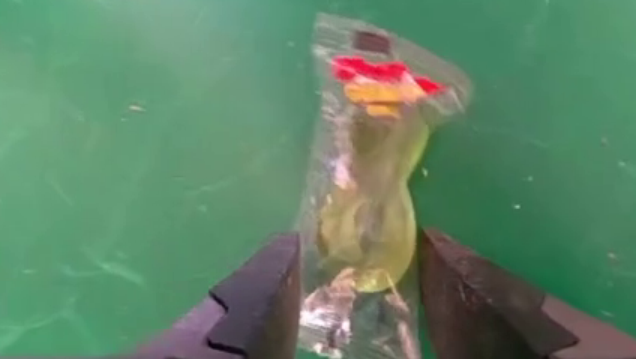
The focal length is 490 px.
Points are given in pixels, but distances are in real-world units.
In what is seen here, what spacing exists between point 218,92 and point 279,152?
0.026 meters

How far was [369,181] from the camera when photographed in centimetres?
10.9

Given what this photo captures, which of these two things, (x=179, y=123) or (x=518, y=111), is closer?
(x=518, y=111)

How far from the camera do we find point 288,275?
0.084 m

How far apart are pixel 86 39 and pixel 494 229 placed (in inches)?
5.21

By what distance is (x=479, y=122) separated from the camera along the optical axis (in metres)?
0.111

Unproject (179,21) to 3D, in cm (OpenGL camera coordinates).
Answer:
(-4.0, 4.6, -14.2)

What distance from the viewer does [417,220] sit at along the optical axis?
4.35 inches

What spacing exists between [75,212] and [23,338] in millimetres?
40

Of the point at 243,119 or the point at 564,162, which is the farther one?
the point at 243,119

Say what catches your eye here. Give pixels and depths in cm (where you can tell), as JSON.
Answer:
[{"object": "green table", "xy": [27, 134], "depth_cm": 15.6}, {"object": "clear-wrapped candy", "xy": [365, 202]}]

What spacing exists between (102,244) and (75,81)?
0.052 metres

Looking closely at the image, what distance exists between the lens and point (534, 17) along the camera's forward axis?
110 millimetres

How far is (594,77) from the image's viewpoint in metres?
0.104

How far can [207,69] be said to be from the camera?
0.448 ft

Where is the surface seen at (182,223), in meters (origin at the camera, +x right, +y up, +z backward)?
(-0.036, -0.012, -0.132)

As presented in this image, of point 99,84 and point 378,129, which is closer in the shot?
point 378,129

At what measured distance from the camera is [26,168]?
15.4cm
